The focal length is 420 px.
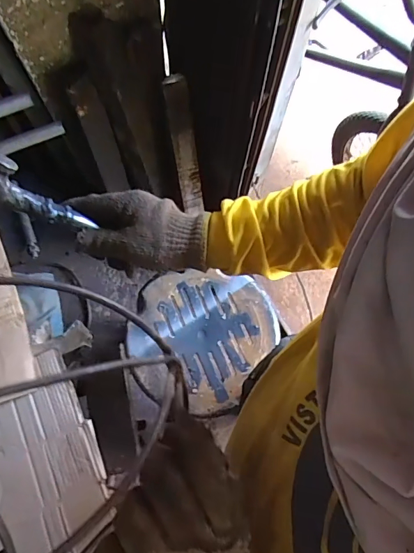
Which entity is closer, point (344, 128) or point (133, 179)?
point (133, 179)

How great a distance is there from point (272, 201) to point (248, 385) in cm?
25.4

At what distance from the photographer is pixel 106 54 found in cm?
84.8

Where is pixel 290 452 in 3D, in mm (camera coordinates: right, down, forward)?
(56, 118, 291)

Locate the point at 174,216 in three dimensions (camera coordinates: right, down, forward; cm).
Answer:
(-3.2, -6.0, 41.4)

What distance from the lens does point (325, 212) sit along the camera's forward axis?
39.0 centimetres

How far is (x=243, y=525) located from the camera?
0.848ft

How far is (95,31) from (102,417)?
805 mm

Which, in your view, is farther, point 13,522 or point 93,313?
point 93,313

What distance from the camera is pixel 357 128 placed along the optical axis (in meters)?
1.170

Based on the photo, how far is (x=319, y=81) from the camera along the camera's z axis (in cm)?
123.4

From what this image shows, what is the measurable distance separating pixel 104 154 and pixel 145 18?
313mm

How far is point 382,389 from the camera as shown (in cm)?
20.8

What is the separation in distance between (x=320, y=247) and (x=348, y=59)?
1021 millimetres

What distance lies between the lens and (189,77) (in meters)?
0.929

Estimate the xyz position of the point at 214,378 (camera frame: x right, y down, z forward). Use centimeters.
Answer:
(1.5, 20.8, 87.6)

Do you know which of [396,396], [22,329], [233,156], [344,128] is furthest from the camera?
[344,128]

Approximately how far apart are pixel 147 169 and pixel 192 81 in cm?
23.6

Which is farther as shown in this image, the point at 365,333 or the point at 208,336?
the point at 208,336

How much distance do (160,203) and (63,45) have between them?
59.6 cm

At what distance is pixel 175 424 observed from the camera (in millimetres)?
251

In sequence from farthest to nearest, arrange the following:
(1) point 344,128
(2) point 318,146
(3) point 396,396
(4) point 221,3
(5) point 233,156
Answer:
(2) point 318,146
(1) point 344,128
(5) point 233,156
(4) point 221,3
(3) point 396,396

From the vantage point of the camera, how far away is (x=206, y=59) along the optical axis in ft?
2.824
